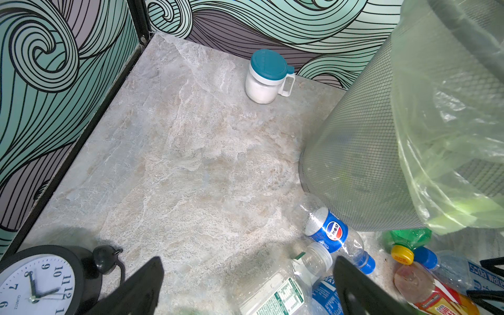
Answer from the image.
Input: Pulling the alarm clock to centre it in the picture: is the leading edge its left or right side?
Output: right
Input: Would nudging the white jar a little to the left in the camera's view make the gap between the white jar and the gripper smaller or larger?
Output: smaller
Input: Reading across the image the way English is read, which one comes later, the white jar or the alarm clock?
Output: the white jar
Input: A robot reported the white jar as the more distant object compared with the alarm clock. Was that report accurate?
Output: yes
Input: If this photo were converted to a disparity image with closer points shown lighter, which would be darker, the alarm clock or the white jar?
Output: the white jar
Input: Plotting raw top-origin pixel (x, y) centers on a standard y-up chart, which point sits nearer the chart's bottom, the white jar or the alarm clock?
Output: the white jar
